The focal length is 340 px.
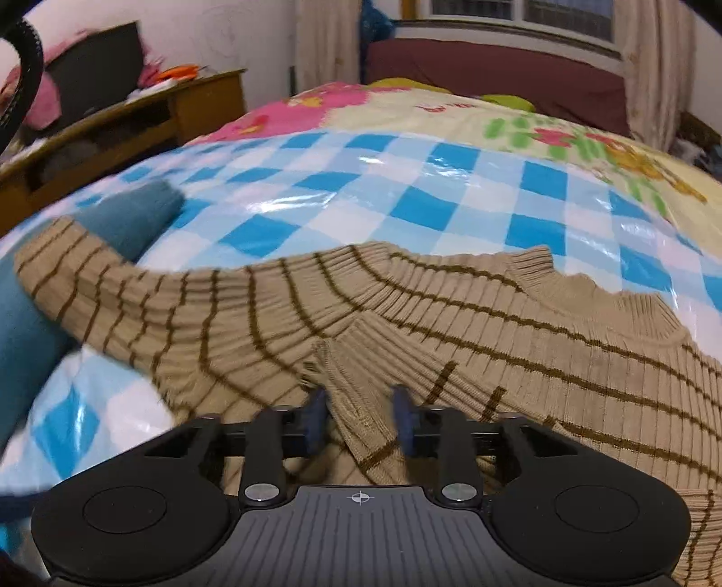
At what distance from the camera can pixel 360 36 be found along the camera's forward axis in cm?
160.9

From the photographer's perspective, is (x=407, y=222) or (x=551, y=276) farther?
(x=407, y=222)

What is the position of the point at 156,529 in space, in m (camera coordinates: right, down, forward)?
(-0.034, 0.036, 0.040)

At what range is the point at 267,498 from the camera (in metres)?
0.05

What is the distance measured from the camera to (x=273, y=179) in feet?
1.17

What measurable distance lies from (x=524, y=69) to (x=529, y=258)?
1856mm

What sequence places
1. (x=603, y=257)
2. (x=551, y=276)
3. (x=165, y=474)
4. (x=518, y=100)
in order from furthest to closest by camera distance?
1. (x=518, y=100)
2. (x=603, y=257)
3. (x=551, y=276)
4. (x=165, y=474)

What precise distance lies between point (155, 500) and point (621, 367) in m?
0.21

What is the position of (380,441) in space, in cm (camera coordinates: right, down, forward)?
(0.7, 5.1, 12.6)

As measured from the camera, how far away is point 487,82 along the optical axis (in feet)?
4.76

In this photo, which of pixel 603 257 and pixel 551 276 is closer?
pixel 551 276

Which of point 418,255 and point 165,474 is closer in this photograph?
point 165,474

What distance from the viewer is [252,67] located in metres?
1.61

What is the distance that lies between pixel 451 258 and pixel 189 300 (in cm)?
17.5

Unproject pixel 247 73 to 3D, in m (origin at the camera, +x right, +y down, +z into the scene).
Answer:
(-0.703, -1.465, 1.606)

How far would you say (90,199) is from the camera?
42.3cm

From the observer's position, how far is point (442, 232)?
0.28 m

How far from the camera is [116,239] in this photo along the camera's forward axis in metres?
0.23

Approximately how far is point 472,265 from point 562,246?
108 millimetres

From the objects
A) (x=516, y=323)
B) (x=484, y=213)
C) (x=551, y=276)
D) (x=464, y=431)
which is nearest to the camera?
(x=464, y=431)

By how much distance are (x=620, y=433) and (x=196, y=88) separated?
4.841ft

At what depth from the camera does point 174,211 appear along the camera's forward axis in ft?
0.95

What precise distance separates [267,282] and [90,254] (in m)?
0.15
